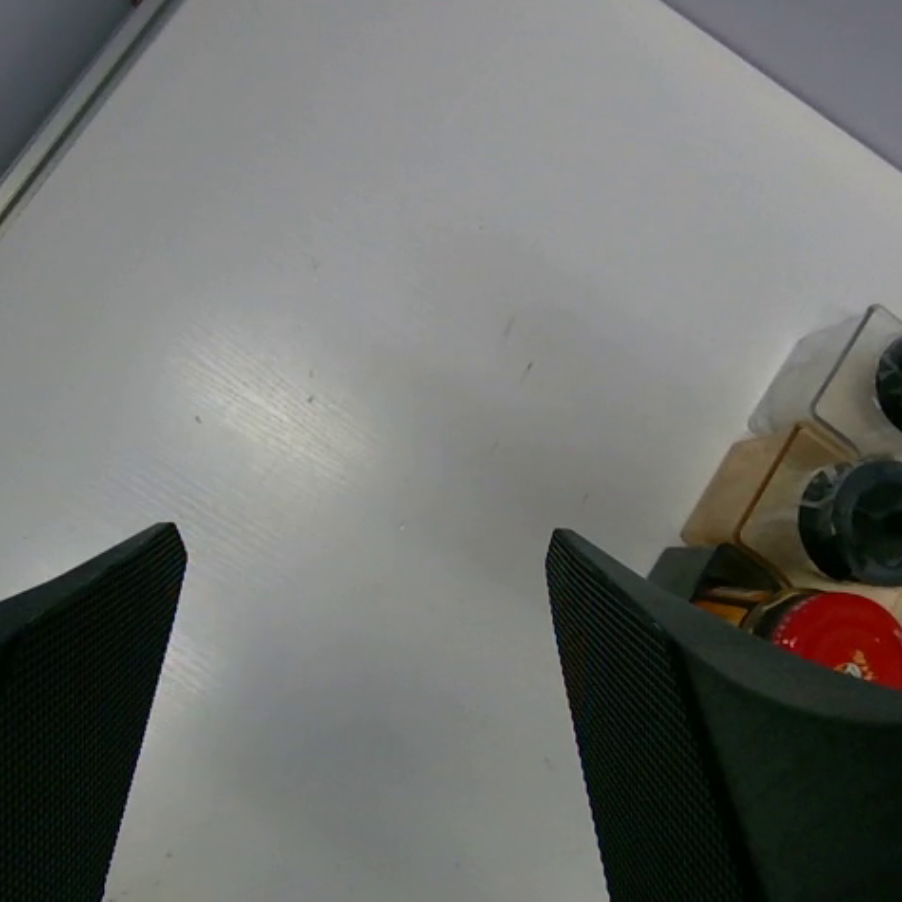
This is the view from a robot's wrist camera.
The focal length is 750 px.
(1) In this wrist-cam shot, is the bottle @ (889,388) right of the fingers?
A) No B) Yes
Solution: B)
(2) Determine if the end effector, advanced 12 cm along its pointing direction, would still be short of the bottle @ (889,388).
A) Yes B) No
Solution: A)
